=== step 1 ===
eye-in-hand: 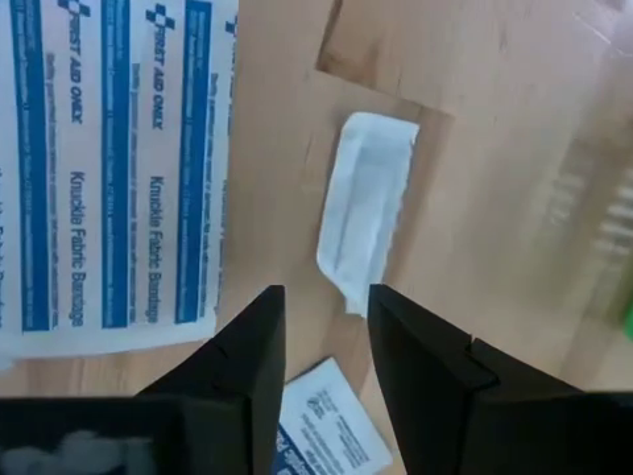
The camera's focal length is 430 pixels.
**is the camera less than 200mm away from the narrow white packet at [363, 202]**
Yes.

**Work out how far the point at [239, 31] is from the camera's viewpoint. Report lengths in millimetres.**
100mm.

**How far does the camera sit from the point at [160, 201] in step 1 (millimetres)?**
104mm.

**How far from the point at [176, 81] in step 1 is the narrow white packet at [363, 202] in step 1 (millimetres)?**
58mm.

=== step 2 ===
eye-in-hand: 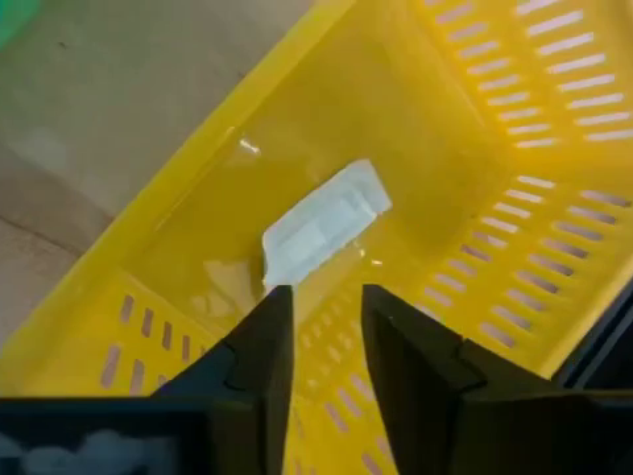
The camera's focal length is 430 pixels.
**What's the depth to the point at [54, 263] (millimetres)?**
118mm.

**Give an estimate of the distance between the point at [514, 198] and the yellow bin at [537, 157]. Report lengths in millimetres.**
16mm.

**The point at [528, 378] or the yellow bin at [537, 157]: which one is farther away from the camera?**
The yellow bin at [537, 157].

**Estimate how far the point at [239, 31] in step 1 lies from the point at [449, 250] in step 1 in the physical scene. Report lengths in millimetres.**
86mm.

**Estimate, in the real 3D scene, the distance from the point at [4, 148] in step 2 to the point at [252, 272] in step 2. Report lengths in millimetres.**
78mm.

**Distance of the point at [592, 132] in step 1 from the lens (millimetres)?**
140mm.

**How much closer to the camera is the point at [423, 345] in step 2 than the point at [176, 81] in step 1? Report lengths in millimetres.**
21mm.

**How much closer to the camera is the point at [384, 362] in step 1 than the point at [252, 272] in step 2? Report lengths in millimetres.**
43mm.

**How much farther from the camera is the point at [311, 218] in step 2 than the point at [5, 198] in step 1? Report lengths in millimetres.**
50mm.

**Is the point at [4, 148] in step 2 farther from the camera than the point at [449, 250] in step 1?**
No.

